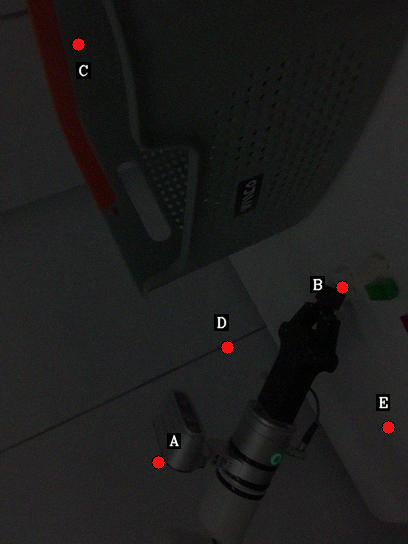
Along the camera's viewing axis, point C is 0.520m out.
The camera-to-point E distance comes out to 0.579m.
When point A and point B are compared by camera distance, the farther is point A.
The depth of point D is 0.826m.
